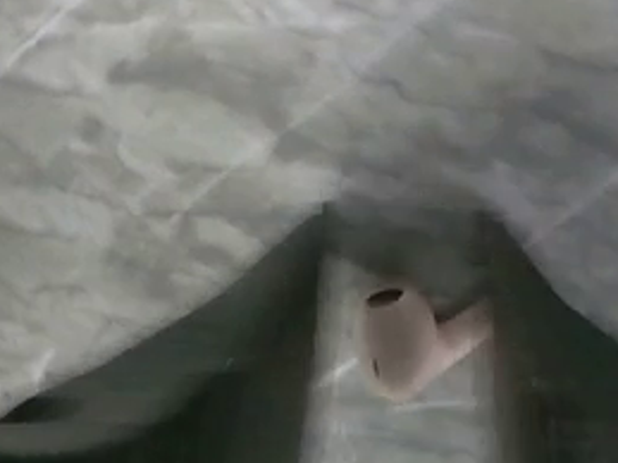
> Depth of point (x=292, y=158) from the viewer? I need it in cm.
It's 15.0 cm away.
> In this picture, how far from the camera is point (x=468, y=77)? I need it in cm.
Approximately 13.6 cm.
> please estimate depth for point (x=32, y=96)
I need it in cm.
I'd estimate 15.4 cm.
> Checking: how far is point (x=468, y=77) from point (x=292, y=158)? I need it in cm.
~3.2 cm
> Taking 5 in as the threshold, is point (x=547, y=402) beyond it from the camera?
no
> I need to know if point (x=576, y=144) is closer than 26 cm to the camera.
yes
